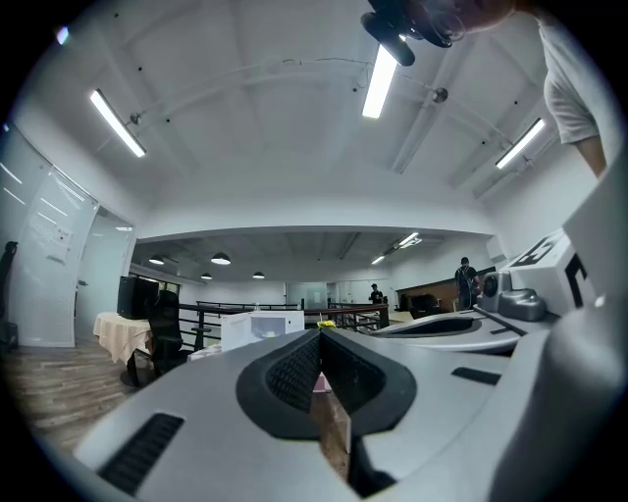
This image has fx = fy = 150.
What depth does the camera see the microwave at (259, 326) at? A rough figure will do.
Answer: 1.14m.
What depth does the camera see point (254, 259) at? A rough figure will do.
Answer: 6.64m.
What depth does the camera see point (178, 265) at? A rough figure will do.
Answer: 4.81m.
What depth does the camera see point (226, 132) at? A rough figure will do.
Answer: 1.98m.
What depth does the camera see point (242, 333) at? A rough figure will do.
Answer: 0.91m.
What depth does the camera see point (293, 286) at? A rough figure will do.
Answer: 6.33m.
